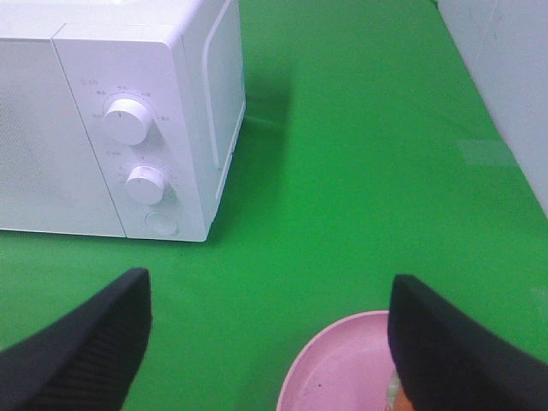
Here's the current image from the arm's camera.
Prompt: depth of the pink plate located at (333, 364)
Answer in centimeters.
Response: approximately 37.7 cm

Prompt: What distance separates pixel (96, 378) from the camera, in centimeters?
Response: approximately 8.4 cm

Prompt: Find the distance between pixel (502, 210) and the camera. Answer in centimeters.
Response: approximately 52.9 cm

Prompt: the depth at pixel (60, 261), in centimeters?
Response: approximately 47.9 cm

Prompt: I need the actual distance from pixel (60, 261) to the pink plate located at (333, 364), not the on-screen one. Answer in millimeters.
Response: approximately 315 mm

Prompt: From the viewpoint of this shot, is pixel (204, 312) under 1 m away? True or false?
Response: true

